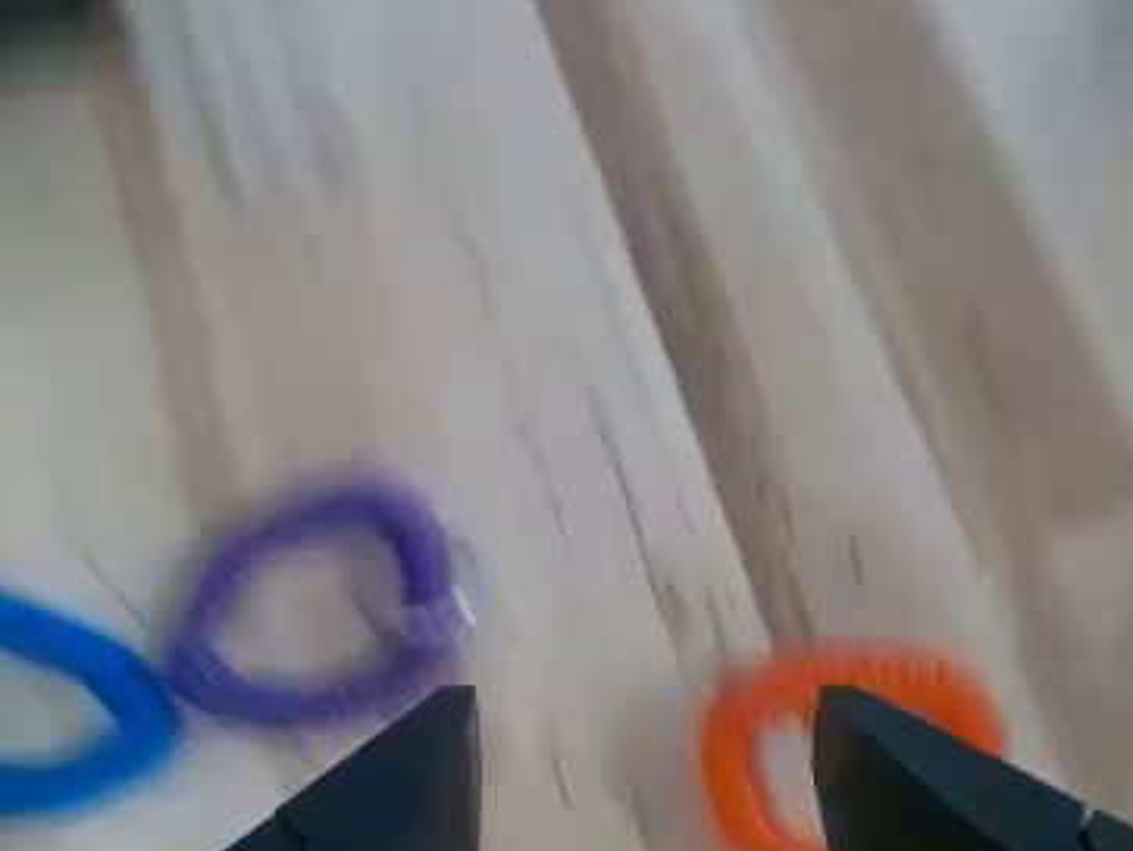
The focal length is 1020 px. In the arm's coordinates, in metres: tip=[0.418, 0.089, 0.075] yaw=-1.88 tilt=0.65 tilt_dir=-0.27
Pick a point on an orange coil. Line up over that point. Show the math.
Orange coil: pixel (771, 693)
Where the gripper would land: (641, 776)
Error right in the picture ~ 0.025 m
Error up in the picture ~ 0.015 m
Picture right, in the arm's axes = (cos(yaw), sin(yaw)) = (cos(-1.88), sin(-1.88)) = (-0.304, -0.953)
Picture up, in the arm's axes = (-sin(yaw), cos(yaw)) = (0.953, -0.304)
Move = error right * picture right + error up * picture up = 0.025 * (-0.304, -0.953) + 0.015 * (0.953, -0.304) = (0.007, -0.028) m
Goal = tip + move = (0.418, 0.089) + (0.007, -0.028) = (0.425, 0.061) m
Length of the move = sqrt(0.007**2 + (-0.028)**2) = 0.029 m
Lined up to begin with (within 0.02 m)? 0.029 >= 0.02, so no
